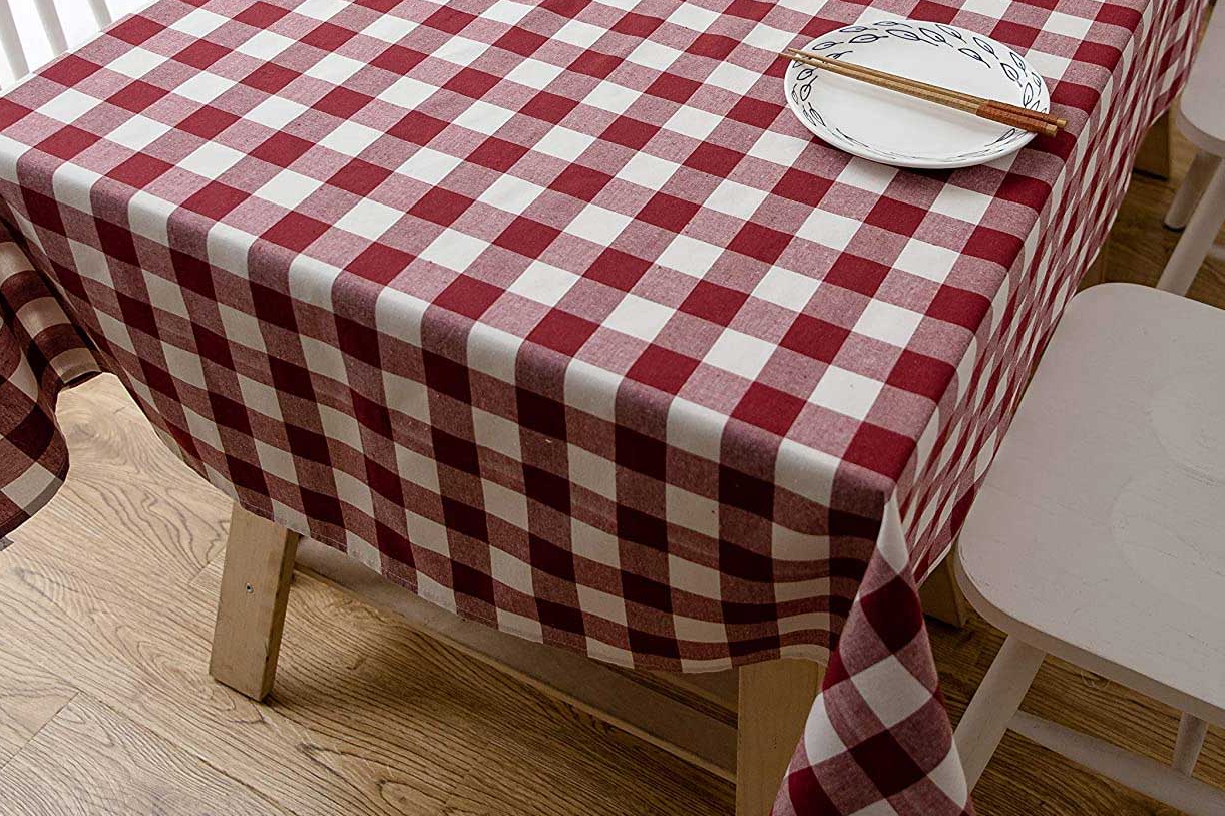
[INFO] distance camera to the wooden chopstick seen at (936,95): 70in.
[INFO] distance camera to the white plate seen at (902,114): 71in.
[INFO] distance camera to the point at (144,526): 98in.
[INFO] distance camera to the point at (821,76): 72in.
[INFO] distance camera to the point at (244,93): 72in.
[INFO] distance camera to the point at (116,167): 69in.
